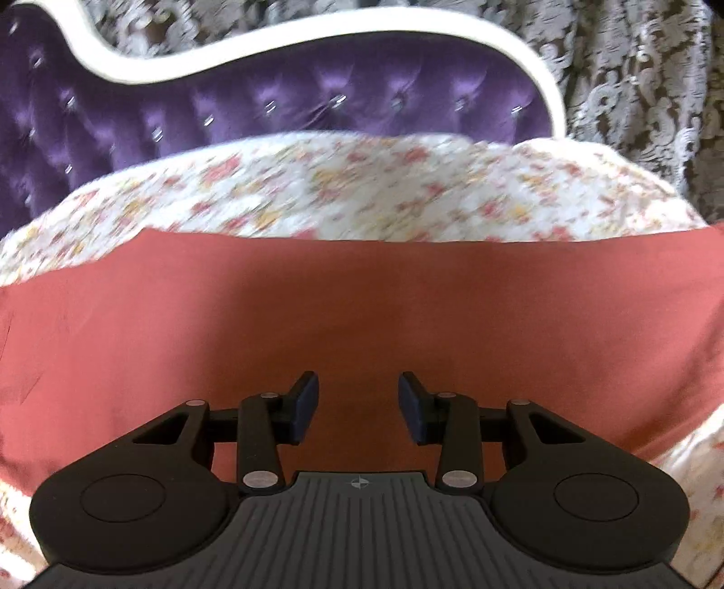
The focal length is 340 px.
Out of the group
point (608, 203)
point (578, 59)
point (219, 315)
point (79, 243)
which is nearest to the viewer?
point (219, 315)

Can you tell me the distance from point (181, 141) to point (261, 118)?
13.8cm

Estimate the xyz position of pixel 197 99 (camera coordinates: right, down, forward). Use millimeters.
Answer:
(-249, -310, 397)

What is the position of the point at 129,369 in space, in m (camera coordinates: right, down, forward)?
(-0.147, 0.041, 0.173)

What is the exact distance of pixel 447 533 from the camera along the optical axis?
0.05 m

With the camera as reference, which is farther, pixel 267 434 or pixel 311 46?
pixel 311 46

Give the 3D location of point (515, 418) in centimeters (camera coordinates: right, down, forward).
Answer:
(4.2, 3.1, 8.2)

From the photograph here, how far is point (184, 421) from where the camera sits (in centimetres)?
8.4

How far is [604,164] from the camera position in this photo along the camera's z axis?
1.406 ft

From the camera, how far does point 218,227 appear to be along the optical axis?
29.2cm

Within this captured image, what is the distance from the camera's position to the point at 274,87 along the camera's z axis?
39.9 cm

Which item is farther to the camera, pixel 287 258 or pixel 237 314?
pixel 287 258

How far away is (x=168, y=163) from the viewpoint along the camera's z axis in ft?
1.34

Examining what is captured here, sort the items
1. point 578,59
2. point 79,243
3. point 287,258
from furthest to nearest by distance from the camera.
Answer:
point 578,59
point 79,243
point 287,258

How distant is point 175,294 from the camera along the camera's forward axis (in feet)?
0.69

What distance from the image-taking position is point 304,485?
0.06m

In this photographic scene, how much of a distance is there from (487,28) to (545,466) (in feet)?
1.90

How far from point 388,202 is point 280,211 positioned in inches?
4.12

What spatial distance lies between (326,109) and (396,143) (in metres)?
0.11

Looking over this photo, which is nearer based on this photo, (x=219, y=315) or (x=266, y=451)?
(x=266, y=451)

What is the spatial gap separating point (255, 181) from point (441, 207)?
0.678 feet

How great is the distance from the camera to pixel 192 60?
0.37 m

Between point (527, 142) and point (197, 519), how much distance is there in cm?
59.6
